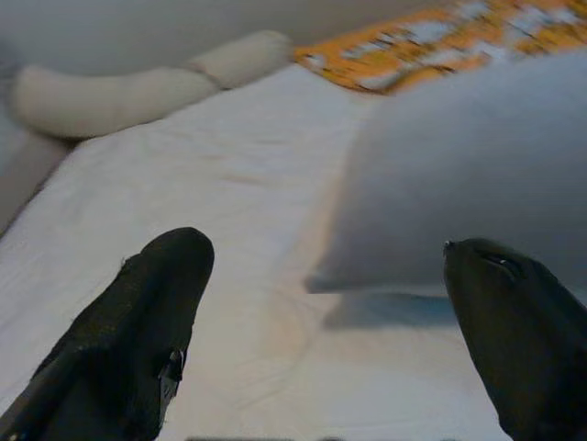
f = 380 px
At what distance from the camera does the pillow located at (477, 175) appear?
22.4 cm or so.
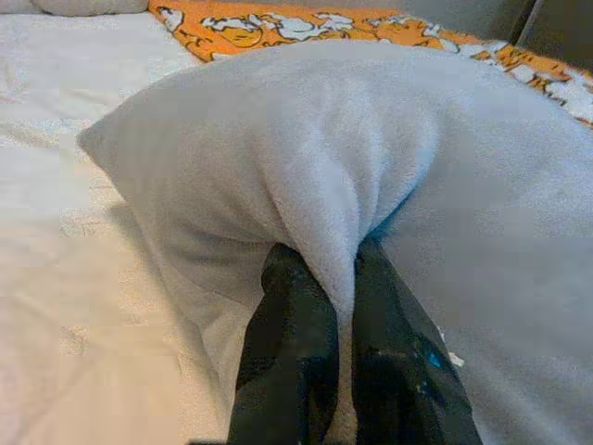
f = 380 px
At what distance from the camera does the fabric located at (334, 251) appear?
7.3 cm or so.
